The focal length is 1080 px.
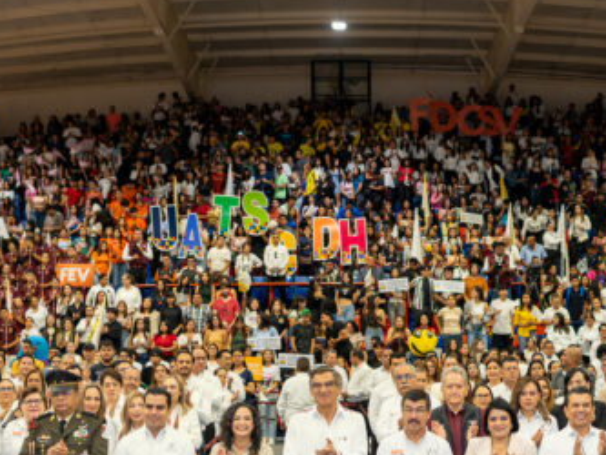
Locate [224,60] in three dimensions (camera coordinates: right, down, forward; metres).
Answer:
(-2.08, -4.44, 29.18)

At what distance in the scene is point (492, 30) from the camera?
26446mm

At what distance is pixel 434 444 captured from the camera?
6.80 metres

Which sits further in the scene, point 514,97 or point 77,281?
point 514,97

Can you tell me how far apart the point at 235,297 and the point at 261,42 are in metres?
10.5

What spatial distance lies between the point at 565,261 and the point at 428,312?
396 cm

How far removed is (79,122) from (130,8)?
5389 millimetres

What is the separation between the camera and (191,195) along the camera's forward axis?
23.4 metres

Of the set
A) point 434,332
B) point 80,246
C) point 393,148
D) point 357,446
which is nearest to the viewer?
point 357,446

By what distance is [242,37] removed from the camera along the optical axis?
88.4 ft

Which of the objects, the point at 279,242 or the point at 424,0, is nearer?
the point at 279,242

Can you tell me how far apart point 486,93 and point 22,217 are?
12207 mm

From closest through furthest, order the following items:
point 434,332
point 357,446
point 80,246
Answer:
point 357,446 → point 434,332 → point 80,246

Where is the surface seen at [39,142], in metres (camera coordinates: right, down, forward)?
(-6.70, -2.13, 27.76)

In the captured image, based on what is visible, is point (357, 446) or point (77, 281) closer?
point (357, 446)

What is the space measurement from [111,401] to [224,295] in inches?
385

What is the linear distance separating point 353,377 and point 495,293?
7.75m

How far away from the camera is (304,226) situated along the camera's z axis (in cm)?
2115

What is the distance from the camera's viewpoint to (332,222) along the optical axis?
68.7 feet

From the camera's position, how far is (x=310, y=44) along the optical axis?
27753 mm

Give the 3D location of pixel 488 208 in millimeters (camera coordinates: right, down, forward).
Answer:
(4025, -405, 23249)

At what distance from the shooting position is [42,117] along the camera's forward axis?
3027 centimetres

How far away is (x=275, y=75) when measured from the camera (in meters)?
29.7
